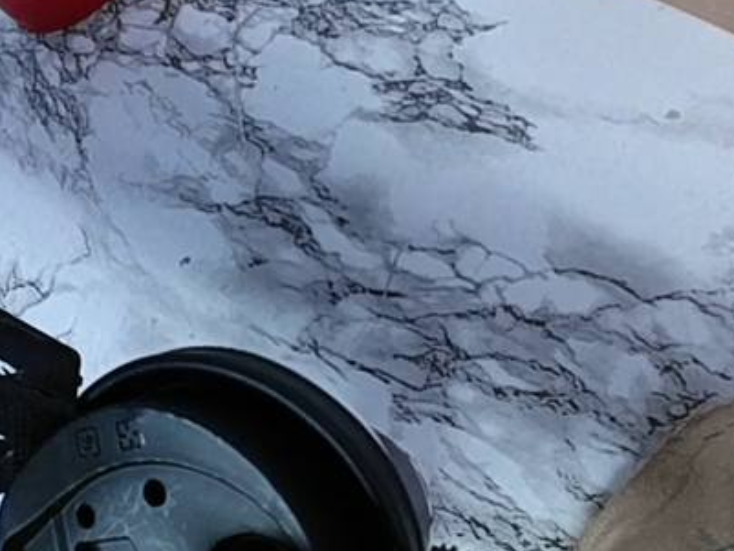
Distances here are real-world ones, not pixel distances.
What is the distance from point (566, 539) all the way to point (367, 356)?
9.4 centimetres

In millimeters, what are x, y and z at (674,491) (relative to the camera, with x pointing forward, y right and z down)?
(173, 96, 66)

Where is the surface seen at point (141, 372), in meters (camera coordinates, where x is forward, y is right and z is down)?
(0.114, -0.042, 0.019)

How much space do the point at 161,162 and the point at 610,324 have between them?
0.194 metres

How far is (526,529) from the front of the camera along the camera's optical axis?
7.67 inches

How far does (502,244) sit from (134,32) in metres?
0.211

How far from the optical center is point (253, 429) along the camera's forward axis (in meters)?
0.098

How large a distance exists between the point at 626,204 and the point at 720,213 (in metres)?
0.036

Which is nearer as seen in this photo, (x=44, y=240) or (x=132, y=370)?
(x=132, y=370)

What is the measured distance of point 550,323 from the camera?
0.210 m

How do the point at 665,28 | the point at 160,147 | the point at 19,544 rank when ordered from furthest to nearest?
1. the point at 160,147
2. the point at 665,28
3. the point at 19,544

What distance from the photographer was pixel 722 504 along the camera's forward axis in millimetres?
152

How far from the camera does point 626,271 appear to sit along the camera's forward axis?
208mm

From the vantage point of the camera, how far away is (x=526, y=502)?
0.197 meters

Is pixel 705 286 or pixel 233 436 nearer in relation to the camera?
pixel 233 436

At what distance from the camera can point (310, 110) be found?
0.252 meters

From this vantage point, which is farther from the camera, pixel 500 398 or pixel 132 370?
pixel 500 398

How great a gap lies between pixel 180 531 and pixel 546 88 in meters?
0.203

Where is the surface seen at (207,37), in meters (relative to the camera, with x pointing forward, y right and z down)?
(0.276, -0.073, -0.112)

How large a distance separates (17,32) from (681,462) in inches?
15.47

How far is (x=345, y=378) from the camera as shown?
0.729 feet

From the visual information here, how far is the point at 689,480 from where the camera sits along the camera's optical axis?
0.563 ft

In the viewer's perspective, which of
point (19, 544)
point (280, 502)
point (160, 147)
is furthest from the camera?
point (160, 147)
